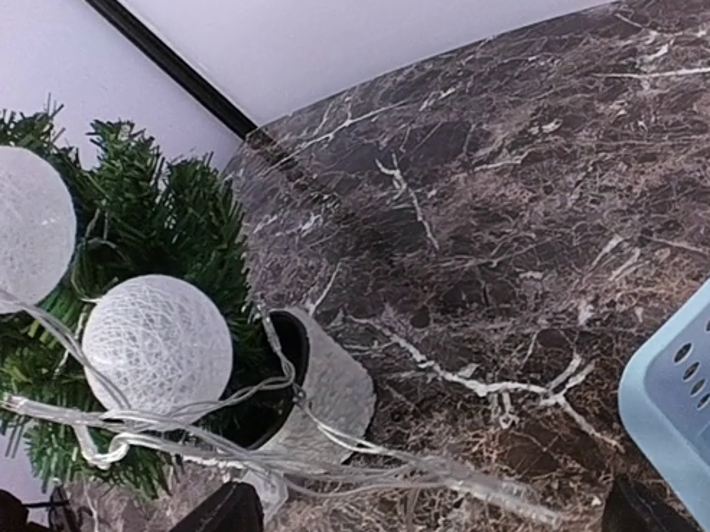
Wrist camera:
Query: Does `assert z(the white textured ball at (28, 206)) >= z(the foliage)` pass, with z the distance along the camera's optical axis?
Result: No.
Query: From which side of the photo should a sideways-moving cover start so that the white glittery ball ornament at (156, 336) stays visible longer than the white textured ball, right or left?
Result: Left.
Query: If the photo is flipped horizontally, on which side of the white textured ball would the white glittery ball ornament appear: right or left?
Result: Left.
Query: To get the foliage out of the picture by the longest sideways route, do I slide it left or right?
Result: Right.
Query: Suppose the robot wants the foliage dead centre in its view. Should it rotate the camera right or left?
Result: Left.
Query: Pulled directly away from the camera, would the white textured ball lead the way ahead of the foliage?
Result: No.
